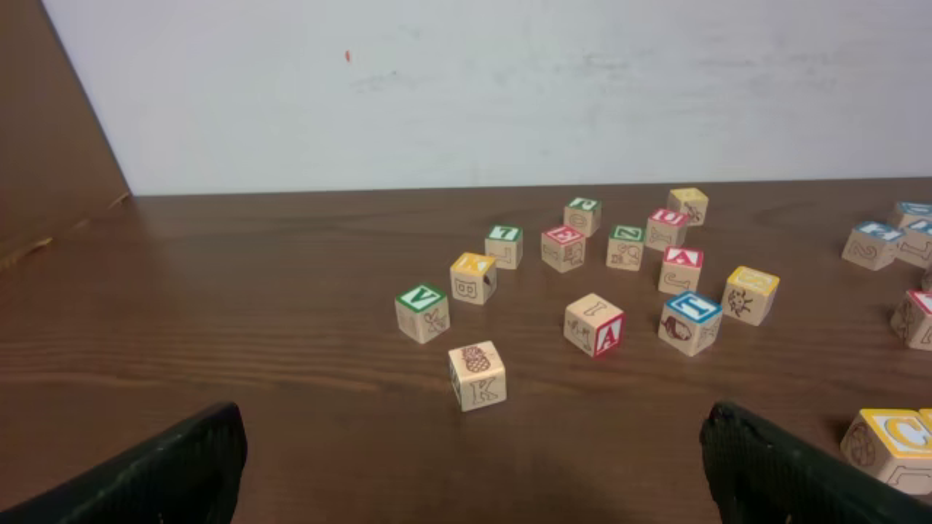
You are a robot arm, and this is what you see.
**Question:** Do you know how wide the plain-topped cube located at (476, 366) is? In millimetres, please.
**Answer:** 34

**Question:** Please report the distance between the lens and the plain-topped cube located at (476, 366). In millimetres, please.
**Answer:** 299

